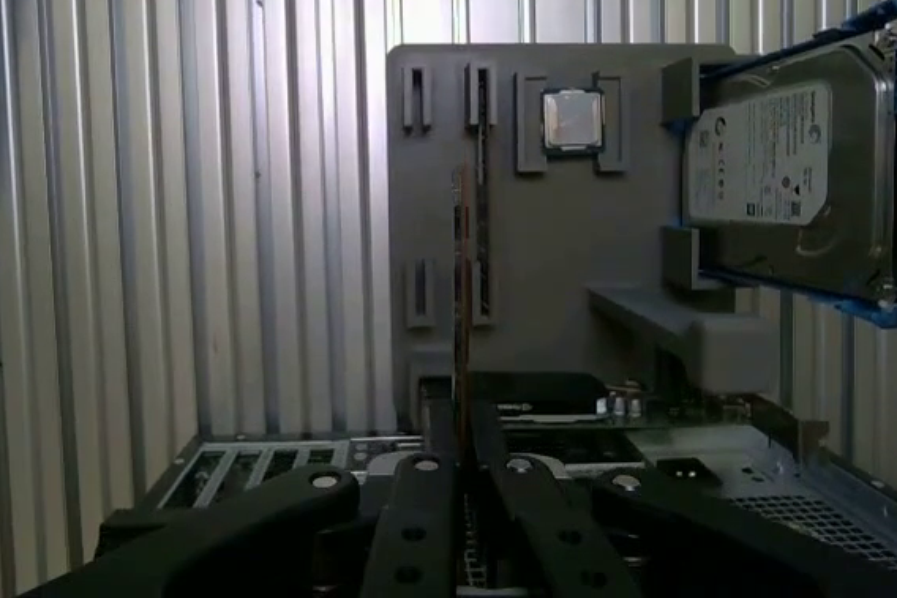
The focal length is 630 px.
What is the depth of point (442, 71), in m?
0.353
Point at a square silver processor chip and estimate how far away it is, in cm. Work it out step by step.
Location: (574, 112)
Endpoints: (573, 89), (573, 150)
Size in the image = 150 - 89 = 61 px
Physical size ≈ 3.4 cm
Distance from the camera = focal length × physical size / size in the image = 630 × 3.4 / 61 = 35.1 cm
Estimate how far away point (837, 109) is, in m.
0.239
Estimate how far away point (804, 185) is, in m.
0.259
